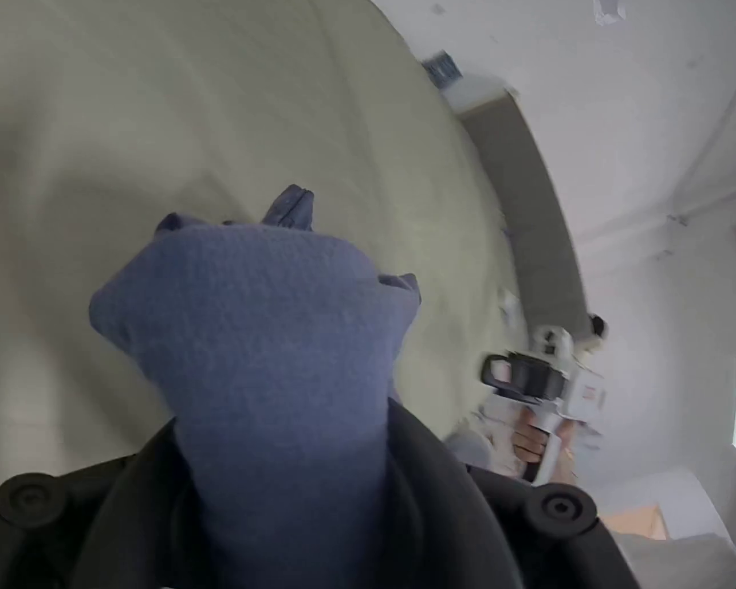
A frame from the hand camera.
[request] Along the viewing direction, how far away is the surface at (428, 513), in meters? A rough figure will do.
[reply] 0.06m
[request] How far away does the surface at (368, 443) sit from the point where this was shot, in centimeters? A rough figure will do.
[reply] 7cm
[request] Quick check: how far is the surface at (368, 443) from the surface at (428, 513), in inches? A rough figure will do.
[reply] 1in
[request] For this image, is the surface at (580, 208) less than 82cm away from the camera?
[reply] no
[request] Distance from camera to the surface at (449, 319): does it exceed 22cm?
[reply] yes
